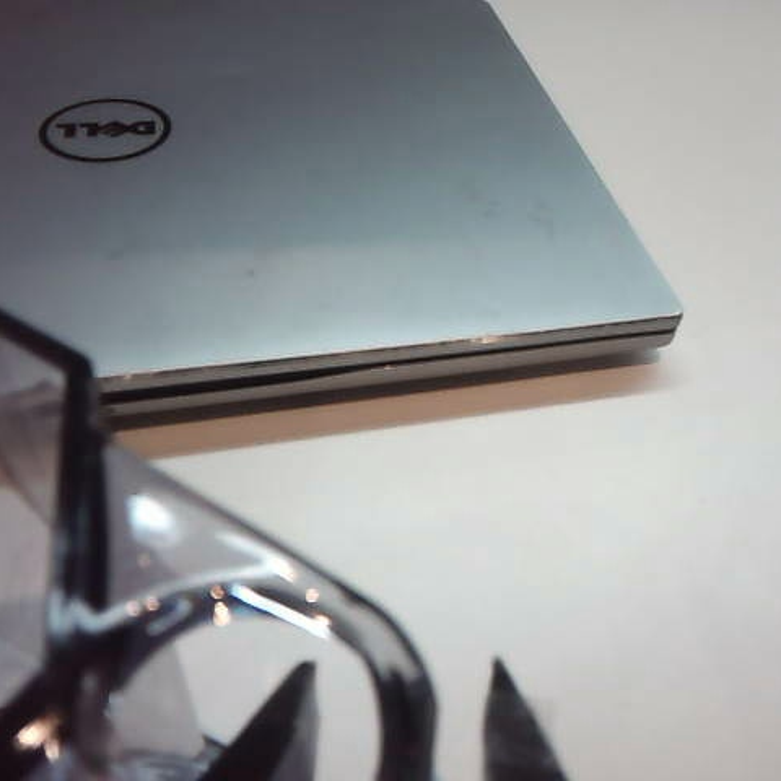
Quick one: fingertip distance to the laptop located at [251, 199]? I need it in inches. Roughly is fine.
7
